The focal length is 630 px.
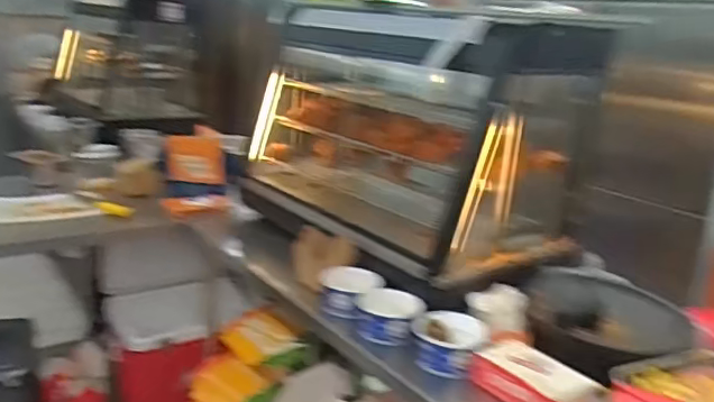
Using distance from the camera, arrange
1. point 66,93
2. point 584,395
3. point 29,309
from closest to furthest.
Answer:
1. point 584,395
2. point 29,309
3. point 66,93

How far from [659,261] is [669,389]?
1.35m

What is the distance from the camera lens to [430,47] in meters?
1.33

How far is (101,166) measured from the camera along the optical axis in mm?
2157

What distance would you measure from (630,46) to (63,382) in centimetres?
231.0

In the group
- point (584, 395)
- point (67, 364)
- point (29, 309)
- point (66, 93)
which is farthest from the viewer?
point (66, 93)

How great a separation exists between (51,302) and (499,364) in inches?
71.60

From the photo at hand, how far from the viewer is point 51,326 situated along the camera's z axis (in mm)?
2296

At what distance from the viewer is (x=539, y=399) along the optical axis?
3.389ft

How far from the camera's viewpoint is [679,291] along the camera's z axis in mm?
2245

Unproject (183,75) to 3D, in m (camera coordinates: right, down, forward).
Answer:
(-0.753, -0.543, 2.734)

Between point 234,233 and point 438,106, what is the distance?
0.76m

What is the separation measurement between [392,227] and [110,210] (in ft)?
2.62

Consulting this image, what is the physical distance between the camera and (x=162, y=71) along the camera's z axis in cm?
263.5

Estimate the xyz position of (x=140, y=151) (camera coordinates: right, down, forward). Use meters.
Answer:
(-0.775, -0.179, 2.252)

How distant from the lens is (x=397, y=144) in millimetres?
1494

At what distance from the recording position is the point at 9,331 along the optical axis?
1.77 m

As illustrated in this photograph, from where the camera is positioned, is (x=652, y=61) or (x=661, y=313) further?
(x=652, y=61)

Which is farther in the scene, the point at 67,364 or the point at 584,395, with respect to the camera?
the point at 67,364

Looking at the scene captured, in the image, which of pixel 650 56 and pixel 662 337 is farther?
pixel 650 56

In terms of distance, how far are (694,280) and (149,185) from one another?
184.7 cm

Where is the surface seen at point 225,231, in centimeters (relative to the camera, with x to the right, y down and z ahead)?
(-39.1, 9.1, 186.8)

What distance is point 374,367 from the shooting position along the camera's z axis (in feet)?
4.17
